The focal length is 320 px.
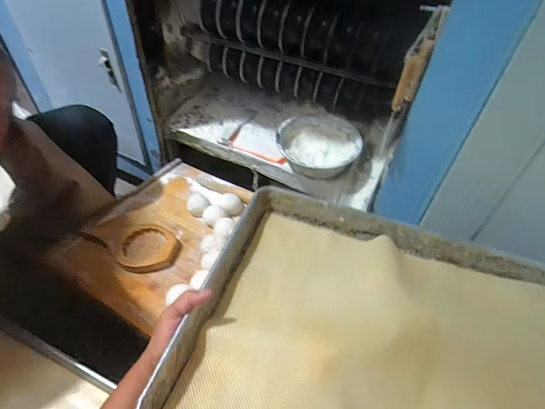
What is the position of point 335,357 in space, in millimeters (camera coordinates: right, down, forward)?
(75, 183, 380)

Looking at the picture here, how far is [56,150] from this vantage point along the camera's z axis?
0.676 m

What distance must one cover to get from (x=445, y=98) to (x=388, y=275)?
1.086ft

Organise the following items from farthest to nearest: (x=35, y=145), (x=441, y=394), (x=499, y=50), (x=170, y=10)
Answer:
1. (x=170, y=10)
2. (x=35, y=145)
3. (x=499, y=50)
4. (x=441, y=394)

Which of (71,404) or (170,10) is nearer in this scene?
(71,404)

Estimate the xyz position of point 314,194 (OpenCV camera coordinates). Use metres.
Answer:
(0.108, -0.027, 0.810)

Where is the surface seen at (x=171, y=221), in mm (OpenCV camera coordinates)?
(-249, 41, 782)

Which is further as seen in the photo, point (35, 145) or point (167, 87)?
point (167, 87)

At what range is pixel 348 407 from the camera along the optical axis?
35.1 centimetres

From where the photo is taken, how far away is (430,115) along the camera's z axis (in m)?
0.594

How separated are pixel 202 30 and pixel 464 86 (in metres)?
0.620

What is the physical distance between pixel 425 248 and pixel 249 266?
0.305m

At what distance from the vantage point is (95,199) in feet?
2.473

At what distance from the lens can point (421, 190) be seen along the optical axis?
648mm

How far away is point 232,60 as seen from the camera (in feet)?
2.810

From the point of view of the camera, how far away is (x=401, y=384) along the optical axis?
377 millimetres

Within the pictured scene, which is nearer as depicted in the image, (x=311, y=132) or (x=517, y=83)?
(x=517, y=83)

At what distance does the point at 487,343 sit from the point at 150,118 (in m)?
0.904

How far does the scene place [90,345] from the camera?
0.832 meters

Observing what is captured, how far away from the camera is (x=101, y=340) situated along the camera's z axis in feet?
2.783

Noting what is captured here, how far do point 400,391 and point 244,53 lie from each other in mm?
796

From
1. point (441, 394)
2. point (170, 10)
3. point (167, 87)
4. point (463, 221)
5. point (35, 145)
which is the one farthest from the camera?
point (167, 87)

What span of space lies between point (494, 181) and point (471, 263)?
14.3 centimetres
